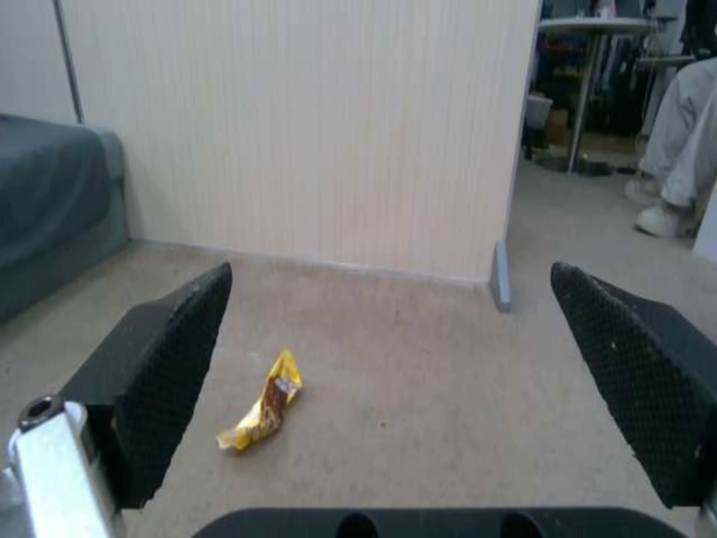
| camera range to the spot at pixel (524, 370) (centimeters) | 80.8 |
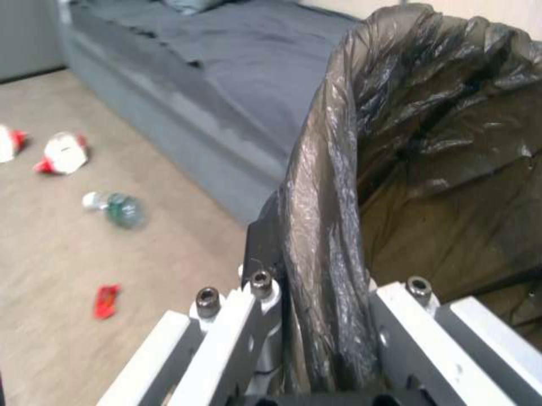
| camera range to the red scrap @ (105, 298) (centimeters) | 57.1 |
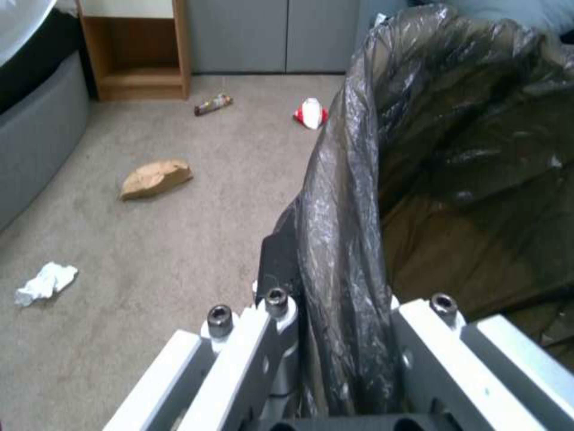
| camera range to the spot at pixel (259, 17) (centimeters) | 154.8 |
